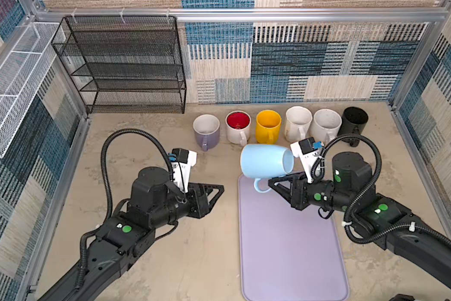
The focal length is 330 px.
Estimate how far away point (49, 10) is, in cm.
94.6
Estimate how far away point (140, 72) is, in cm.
115.5
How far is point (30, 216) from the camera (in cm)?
92.8
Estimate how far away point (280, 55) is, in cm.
111.9
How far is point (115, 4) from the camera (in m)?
0.95
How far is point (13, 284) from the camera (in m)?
0.86
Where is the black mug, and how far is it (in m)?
(354, 118), 1.070 m
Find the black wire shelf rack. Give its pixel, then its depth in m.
(118, 64), 1.124 m
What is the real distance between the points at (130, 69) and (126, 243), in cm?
74.3
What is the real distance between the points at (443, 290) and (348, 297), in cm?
34.0
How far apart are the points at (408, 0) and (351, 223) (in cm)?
73.7
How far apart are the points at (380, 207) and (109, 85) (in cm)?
98.0
